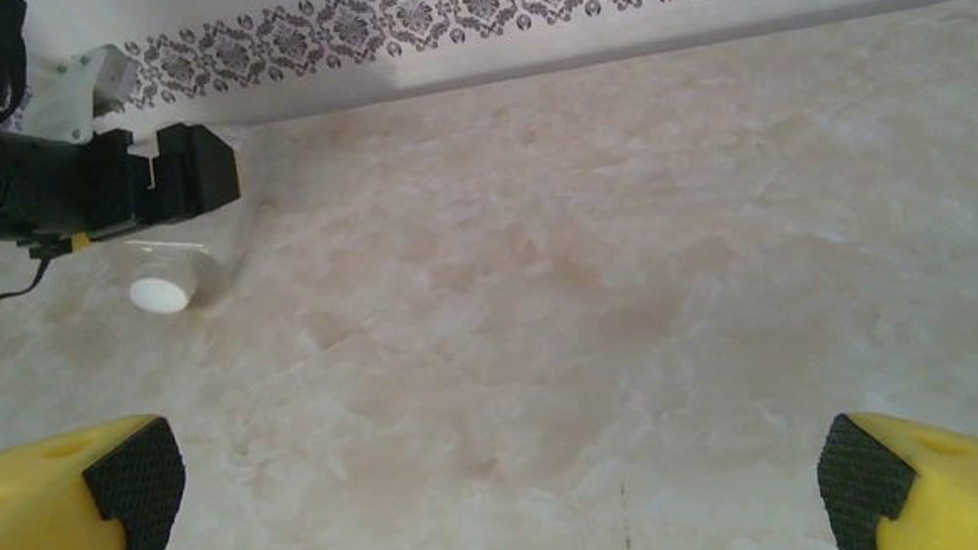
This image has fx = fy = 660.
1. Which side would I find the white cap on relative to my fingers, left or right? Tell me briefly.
left
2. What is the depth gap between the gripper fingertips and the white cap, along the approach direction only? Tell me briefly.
Approximately 0.304 m.
